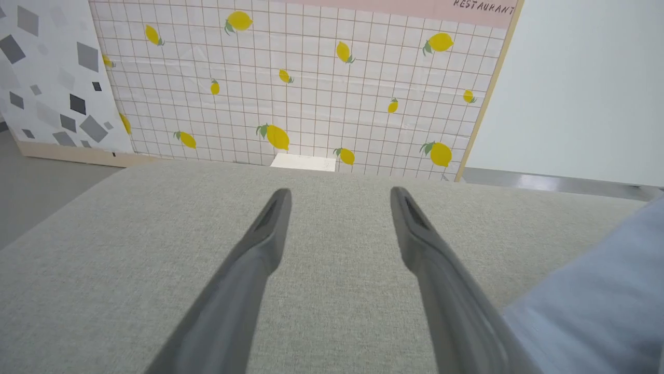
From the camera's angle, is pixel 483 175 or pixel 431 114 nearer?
pixel 431 114

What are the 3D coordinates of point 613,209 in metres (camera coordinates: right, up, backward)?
(0.457, -0.050, -0.384)

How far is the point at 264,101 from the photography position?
2.770 ft

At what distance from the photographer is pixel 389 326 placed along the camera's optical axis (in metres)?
0.20

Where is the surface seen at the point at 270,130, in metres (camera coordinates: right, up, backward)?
(-0.215, 0.169, -0.898)

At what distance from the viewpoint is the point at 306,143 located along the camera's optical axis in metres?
0.91

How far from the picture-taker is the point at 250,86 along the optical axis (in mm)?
821

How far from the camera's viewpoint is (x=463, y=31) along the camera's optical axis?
711mm

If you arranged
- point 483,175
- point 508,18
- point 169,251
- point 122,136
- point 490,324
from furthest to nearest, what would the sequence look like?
point 483,175 → point 122,136 → point 508,18 → point 169,251 → point 490,324

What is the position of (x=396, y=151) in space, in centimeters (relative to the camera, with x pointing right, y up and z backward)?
(23.5, 9.5, -90.7)

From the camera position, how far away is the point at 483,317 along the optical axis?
0.200ft

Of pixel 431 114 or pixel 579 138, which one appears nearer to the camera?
pixel 431 114

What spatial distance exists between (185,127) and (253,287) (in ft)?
3.30

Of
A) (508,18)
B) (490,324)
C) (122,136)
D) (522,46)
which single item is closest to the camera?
(490,324)

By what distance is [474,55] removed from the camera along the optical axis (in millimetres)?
738

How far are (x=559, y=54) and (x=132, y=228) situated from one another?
1.28 m

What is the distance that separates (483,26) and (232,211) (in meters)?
0.83

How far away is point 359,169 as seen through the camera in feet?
3.12

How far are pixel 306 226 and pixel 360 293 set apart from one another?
98 millimetres

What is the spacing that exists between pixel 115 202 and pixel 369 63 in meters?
0.71

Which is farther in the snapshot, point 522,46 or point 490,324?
point 522,46

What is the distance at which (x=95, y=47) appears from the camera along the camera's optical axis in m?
0.78

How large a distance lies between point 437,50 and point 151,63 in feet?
2.94
